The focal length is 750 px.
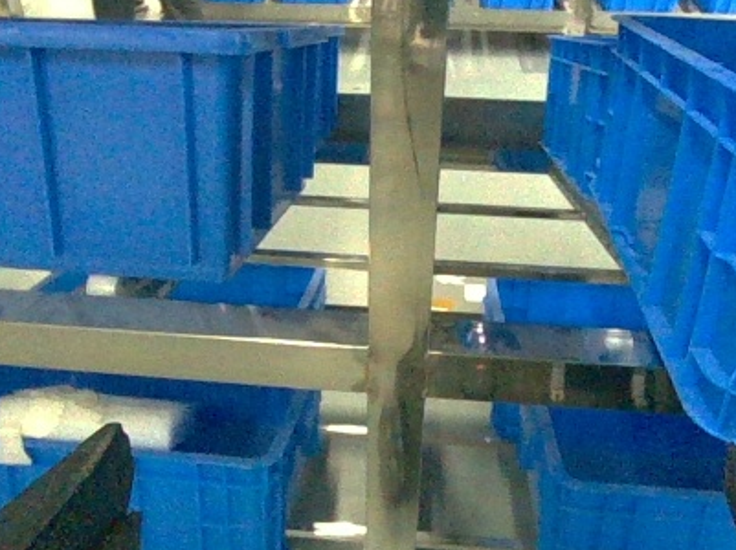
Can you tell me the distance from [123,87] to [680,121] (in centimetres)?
35.9

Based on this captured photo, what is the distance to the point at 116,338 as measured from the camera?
49.6 cm

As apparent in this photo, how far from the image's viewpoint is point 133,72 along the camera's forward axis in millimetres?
476

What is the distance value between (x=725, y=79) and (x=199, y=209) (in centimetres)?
33.6

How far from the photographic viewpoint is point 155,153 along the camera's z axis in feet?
1.629

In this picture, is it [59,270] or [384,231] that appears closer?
[384,231]

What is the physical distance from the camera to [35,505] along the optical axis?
81 millimetres

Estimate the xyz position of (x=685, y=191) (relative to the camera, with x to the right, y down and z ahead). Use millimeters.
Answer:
(186, -49, 429)

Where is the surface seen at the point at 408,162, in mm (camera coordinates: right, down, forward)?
(23, -62, 408)

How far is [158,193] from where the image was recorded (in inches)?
20.00

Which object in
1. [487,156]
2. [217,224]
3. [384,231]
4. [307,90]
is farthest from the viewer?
[487,156]

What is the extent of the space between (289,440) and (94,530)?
0.697 meters

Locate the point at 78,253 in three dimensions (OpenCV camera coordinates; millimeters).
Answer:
(-208, -15, 533)

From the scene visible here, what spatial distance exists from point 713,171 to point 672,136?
113mm

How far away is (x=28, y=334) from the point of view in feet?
1.652

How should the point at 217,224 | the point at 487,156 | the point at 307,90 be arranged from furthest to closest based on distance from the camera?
the point at 487,156
the point at 307,90
the point at 217,224

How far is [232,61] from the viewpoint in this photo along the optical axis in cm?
48.5

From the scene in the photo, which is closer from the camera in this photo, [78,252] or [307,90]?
[78,252]

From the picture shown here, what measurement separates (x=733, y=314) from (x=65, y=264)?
43.5cm

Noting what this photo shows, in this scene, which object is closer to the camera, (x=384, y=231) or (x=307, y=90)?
(x=384, y=231)

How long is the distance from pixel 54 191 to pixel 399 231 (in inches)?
9.87

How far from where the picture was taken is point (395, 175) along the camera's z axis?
412 millimetres

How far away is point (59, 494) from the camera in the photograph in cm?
8.2
